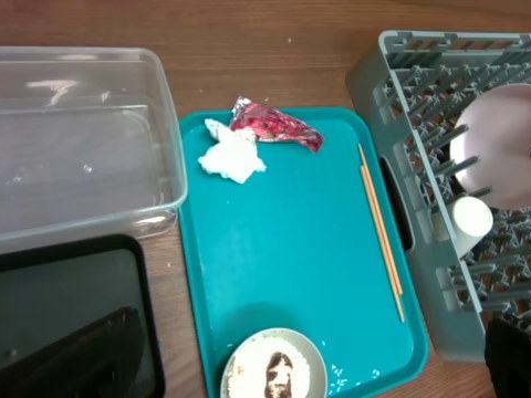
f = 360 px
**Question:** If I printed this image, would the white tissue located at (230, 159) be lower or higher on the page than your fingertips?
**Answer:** higher

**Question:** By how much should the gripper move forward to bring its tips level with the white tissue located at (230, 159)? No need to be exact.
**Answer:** 0.37 meters

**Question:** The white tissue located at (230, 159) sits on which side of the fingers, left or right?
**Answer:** left

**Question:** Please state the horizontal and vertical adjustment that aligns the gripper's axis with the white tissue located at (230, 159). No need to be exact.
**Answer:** 0.11 meters to the left, 0.09 meters down

